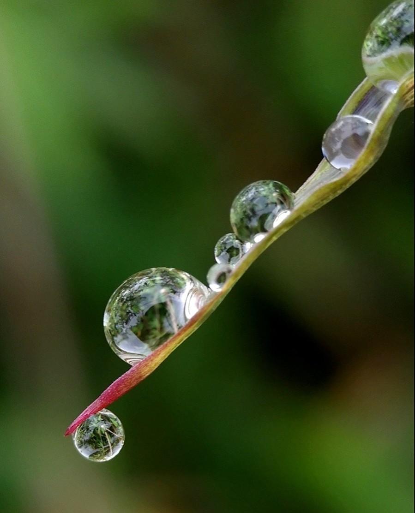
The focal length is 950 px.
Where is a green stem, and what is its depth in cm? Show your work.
Pixel: (304, 207)
Endpoints: (70, 433), (411, 77)
Size in pixels = √((411 - 70)² + (433 - 77)²) = 493 px
True size ≈ 1.8 cm
Depth = focal length × true size / size in pixels = 950 × 1.8 / 493 = 3.5 cm
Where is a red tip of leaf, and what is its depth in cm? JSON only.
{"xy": [117, 389], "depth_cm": 3.5}
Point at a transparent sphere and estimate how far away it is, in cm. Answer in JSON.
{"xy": [151, 310], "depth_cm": 3.8}
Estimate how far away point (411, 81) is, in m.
0.033
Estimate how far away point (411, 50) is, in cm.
3.3
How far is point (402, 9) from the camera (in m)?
0.034
